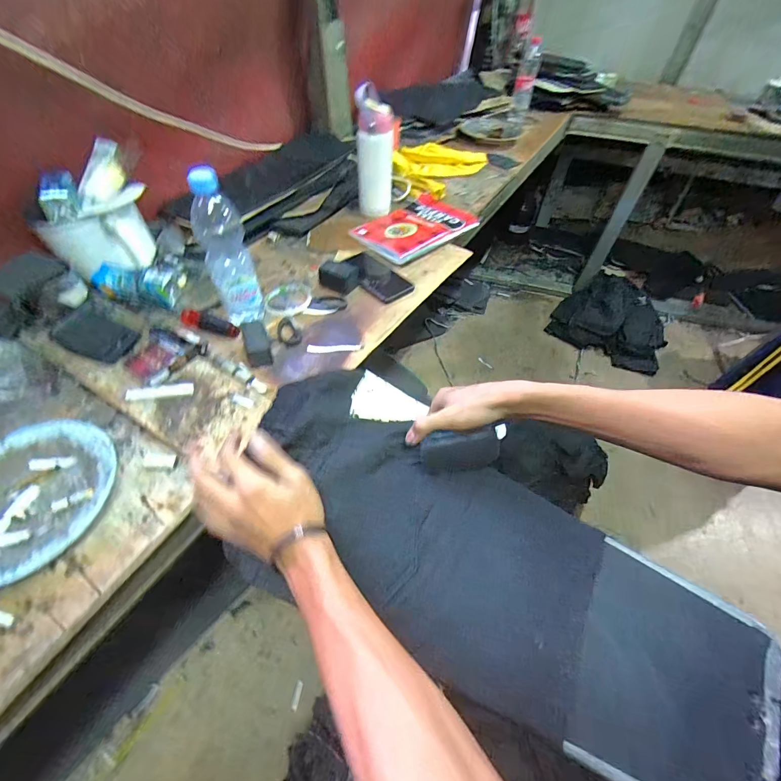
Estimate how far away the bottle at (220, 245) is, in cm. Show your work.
Opposite edges: (199, 165), (245, 323)
True span ≈ 25.3 cm
Span in the image = √((245 - 199)² + (323 - 165)²) = 165 px
Focal length ≈ 370 px
Distance = focal length · true span / span in the image = 370 · 25.3 / 165 = 56.7 cm
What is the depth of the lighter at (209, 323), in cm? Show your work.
Opposite edges: (179, 315), (240, 331)
True span ≈ 10.5 cm
Span in the image = √((240 - 179)² + (331 - 315)²) = 63 px
Distance = focal length · true span / span in the image = 370 · 10.5 / 63 = 61.7 cm
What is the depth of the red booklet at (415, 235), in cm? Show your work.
Opposite edges: (351, 233), (478, 220)
True span ≈ 29.5 cm
Span in the image = √((478 - 351)² + (233 - 220)²) = 128 px
Distance = focal length · true span / span in the image = 370 · 29.5 / 128 = 85.3 cm
